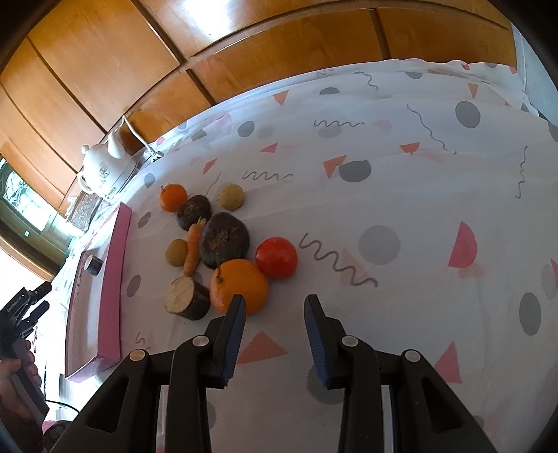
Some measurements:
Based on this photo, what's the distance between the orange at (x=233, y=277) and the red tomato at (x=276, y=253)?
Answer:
About 3.2 centimeters.
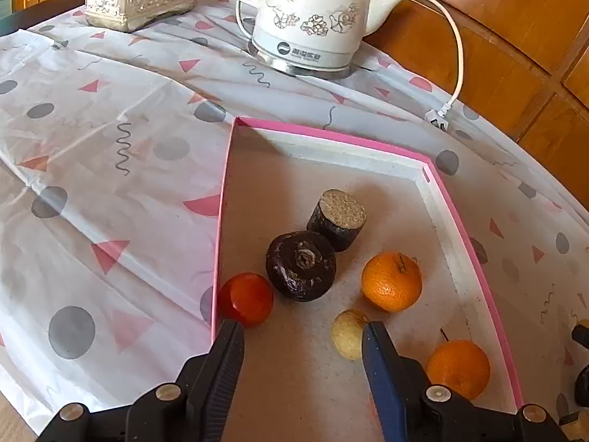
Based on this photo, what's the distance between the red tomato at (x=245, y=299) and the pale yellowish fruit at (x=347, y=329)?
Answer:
About 5.7 centimeters.
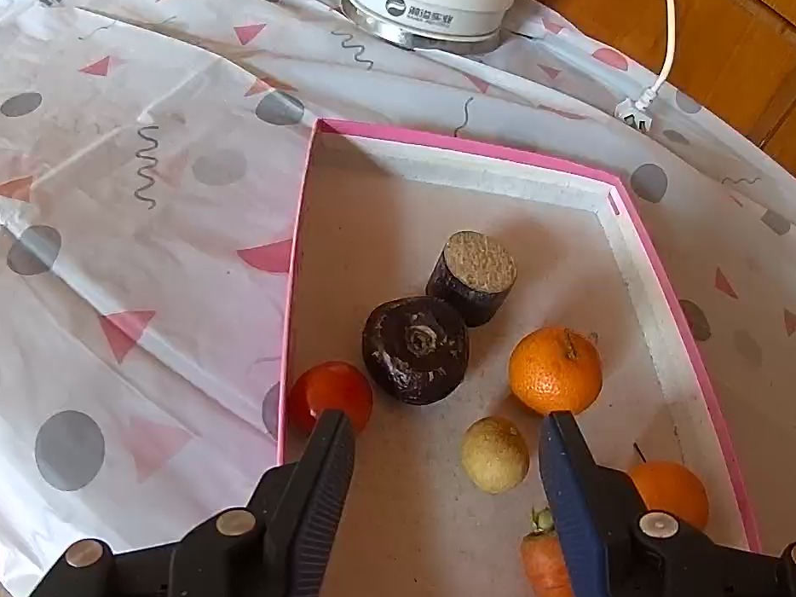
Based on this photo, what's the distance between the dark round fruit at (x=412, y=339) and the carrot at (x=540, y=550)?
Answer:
About 9.1 centimeters.
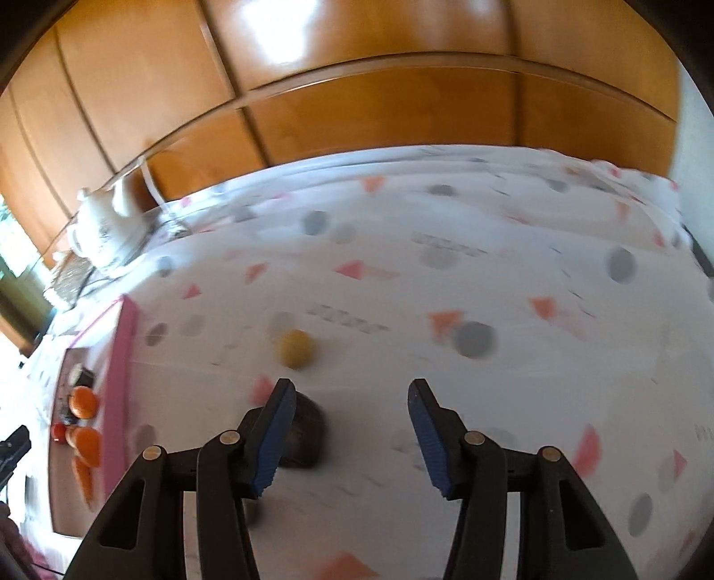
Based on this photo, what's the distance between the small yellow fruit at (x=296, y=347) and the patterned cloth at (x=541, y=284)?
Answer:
About 19.9 centimeters.
